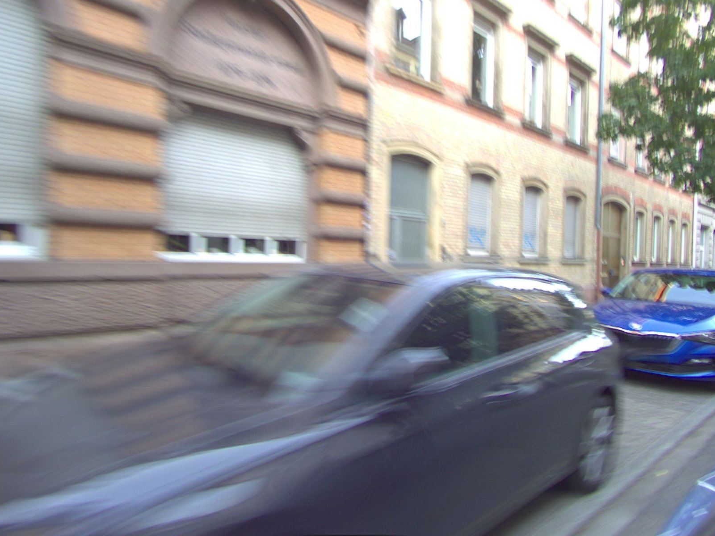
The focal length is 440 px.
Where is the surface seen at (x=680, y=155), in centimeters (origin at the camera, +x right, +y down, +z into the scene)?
(699, -235, 961)

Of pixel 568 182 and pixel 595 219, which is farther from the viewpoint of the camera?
pixel 595 219

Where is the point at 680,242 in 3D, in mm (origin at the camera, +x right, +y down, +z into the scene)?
(14566, -1106, 20106)

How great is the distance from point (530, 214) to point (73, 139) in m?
10.5

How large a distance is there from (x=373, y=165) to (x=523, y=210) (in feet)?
17.0

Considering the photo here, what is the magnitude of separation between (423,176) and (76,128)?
20.4 ft

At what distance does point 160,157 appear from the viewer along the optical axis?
19.9ft

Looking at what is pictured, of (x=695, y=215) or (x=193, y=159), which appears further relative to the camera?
(x=695, y=215)

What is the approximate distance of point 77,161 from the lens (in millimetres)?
4937

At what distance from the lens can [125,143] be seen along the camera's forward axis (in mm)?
5331

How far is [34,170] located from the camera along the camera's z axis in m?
5.03

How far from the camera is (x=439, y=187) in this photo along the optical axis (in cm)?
916

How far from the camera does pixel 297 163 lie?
293 inches

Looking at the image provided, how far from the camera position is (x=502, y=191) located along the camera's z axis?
10.8 metres

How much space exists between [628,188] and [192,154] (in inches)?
609

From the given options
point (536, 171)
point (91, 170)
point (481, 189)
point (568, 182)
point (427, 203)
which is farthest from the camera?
point (568, 182)

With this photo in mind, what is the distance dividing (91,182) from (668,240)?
21.5 m

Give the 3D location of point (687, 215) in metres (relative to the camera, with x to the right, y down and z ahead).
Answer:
(15.40, -2.36, 20.78)

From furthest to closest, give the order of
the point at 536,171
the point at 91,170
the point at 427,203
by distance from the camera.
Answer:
the point at 536,171 → the point at 427,203 → the point at 91,170

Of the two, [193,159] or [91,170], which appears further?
[193,159]

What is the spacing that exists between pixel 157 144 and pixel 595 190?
13.3 meters

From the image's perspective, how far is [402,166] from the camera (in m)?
8.72

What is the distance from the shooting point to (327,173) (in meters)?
7.29
